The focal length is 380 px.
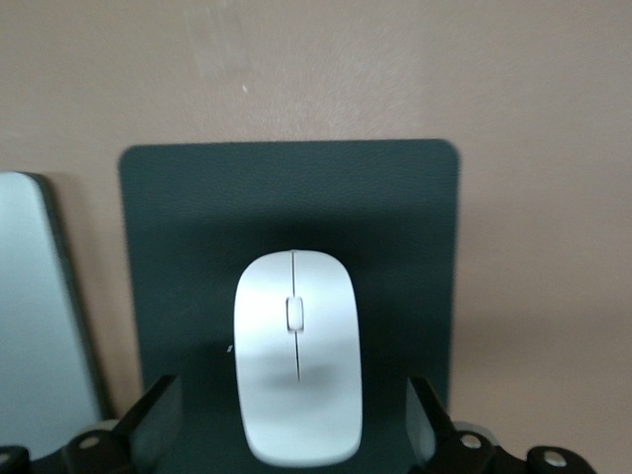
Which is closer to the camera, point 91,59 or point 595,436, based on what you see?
point 91,59

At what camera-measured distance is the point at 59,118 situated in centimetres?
17.7

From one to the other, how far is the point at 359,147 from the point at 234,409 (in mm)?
150

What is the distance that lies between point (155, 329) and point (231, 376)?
0.151 feet

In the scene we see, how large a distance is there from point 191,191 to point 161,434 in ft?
0.344

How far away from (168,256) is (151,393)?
0.074 metres

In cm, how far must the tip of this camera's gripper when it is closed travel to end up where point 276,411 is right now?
3.0

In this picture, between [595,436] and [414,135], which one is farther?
[595,436]

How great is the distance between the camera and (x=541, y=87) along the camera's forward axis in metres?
0.177

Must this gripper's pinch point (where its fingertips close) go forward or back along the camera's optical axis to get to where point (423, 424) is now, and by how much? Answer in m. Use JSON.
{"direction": "back", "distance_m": 0.042}

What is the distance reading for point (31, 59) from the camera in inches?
6.80

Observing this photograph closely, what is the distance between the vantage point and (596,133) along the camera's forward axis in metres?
0.181

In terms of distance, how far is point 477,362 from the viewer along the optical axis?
20.1 centimetres

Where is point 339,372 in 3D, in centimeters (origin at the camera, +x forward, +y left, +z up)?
(18.2, -1.0, -6.3)

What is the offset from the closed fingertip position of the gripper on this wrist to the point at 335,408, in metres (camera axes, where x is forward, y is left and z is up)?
(0.021, -0.018, -0.019)

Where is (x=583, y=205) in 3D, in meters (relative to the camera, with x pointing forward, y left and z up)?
(0.187, -0.130, 0.018)

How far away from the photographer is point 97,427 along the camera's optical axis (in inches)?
7.53

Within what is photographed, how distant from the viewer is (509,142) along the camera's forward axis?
0.596 feet

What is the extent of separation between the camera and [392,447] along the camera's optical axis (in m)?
0.208

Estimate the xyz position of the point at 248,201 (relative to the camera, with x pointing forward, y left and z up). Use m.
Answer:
(0.184, 0.034, 0.019)

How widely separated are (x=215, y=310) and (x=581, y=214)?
189 mm

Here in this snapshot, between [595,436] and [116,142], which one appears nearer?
[116,142]

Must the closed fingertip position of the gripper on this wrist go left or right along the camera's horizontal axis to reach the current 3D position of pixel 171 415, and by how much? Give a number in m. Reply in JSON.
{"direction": "left", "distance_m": 0.045}

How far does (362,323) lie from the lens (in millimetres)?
195

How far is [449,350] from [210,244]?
0.133m
